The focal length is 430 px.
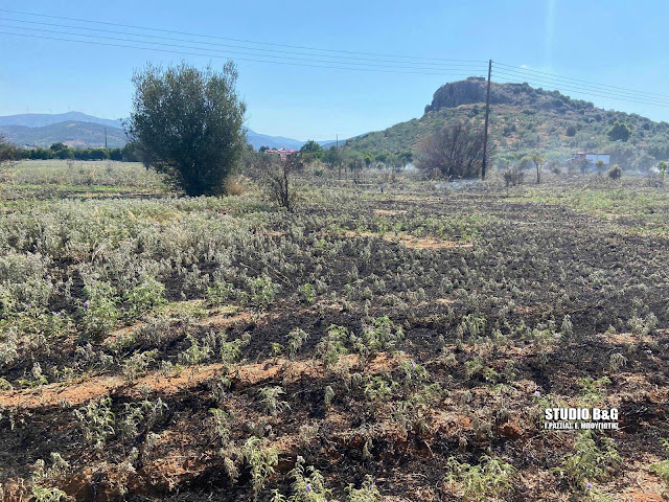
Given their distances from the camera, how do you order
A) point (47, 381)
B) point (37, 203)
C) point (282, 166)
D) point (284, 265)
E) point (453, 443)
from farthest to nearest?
1. point (282, 166)
2. point (37, 203)
3. point (284, 265)
4. point (47, 381)
5. point (453, 443)

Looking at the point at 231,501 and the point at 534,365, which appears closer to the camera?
the point at 231,501

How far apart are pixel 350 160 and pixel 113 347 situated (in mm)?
43208

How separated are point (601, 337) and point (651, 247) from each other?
736 centimetres

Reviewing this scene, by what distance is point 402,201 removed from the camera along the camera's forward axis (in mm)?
20906

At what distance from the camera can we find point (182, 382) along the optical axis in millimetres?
4113

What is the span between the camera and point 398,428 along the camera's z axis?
136 inches

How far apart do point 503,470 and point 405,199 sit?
1967cm

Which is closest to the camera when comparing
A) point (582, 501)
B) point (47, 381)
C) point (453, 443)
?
point (582, 501)

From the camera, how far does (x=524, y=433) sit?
11.7 feet

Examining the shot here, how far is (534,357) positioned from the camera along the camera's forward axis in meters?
4.77

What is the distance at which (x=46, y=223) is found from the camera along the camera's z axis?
28.9 ft

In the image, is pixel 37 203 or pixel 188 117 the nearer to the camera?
pixel 37 203

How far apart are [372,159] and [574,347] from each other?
2176 inches

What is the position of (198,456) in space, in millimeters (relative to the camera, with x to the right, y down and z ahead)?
(-1016, 1530, 3168)

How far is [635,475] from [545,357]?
154 cm

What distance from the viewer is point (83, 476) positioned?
2971 millimetres

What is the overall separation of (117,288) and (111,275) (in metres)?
0.80

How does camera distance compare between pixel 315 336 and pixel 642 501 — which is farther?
pixel 315 336

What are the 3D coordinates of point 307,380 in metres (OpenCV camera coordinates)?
(-0.26, 1.28, 4.20)

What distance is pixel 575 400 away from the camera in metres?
3.88

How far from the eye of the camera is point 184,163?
758 inches

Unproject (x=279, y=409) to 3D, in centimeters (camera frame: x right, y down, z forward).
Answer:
(-48, 139, 375)
